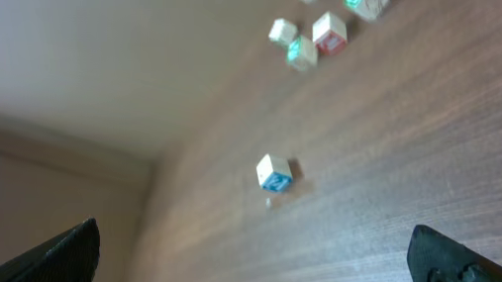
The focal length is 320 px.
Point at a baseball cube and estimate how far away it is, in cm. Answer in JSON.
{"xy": [273, 168], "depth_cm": 37.5}
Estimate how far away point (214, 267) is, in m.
0.473
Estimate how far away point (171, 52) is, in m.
0.712
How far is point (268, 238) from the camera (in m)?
0.383
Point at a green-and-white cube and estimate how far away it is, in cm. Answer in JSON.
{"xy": [366, 0], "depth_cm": 34.3}
